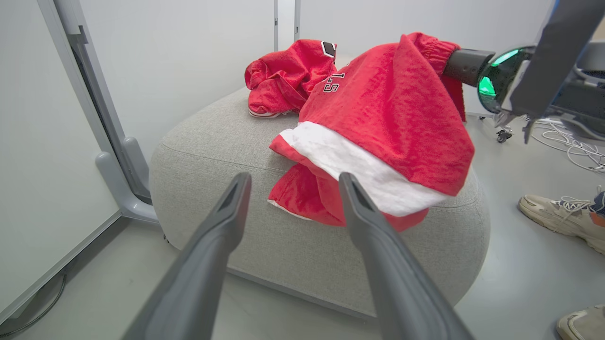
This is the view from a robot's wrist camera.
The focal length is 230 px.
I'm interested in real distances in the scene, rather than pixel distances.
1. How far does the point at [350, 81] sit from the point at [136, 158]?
63.4 cm
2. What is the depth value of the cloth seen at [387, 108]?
18.2 cm
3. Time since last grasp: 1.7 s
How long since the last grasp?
It has been 1.7 s since the last grasp.
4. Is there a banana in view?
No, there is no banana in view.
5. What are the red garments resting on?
They are on a rounded, grey padded seat.
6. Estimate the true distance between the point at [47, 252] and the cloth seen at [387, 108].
67.4 cm
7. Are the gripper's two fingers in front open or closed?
Open
